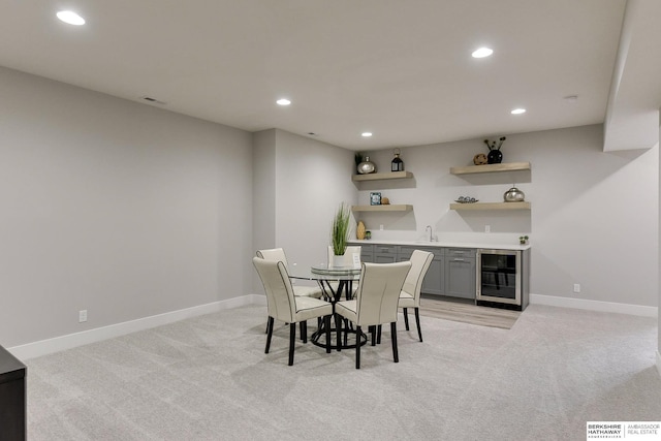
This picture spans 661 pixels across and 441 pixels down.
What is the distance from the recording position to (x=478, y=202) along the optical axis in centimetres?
620

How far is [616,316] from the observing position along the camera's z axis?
5020 mm

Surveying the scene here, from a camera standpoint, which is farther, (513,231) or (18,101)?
(513,231)

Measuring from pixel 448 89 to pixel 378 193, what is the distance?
3545 mm

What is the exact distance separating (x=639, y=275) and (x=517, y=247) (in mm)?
1534

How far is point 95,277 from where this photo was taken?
406cm

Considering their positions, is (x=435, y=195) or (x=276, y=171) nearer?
(x=276, y=171)

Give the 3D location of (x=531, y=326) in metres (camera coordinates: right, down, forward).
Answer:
(2.40, 1.27, 4.56)

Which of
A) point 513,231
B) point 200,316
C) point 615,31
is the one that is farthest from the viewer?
point 513,231

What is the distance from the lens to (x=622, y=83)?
2.79m

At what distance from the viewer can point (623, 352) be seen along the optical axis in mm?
3652

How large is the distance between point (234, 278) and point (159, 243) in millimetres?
1295

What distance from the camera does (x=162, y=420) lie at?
7.99 feet

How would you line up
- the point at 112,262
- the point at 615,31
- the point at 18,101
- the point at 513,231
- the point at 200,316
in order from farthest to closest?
1. the point at 513,231
2. the point at 200,316
3. the point at 112,262
4. the point at 18,101
5. the point at 615,31

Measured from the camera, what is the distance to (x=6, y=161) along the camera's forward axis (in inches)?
135

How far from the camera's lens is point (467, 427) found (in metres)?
2.36

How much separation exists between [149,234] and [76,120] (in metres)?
1.43

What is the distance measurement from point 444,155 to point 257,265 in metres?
4.40

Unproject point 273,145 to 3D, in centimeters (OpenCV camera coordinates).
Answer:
(-85, -112, 566)

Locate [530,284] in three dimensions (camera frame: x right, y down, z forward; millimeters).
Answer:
(3070, 984, 5867)

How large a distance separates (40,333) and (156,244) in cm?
142

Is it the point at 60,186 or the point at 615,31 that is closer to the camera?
the point at 615,31

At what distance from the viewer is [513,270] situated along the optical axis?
539 centimetres
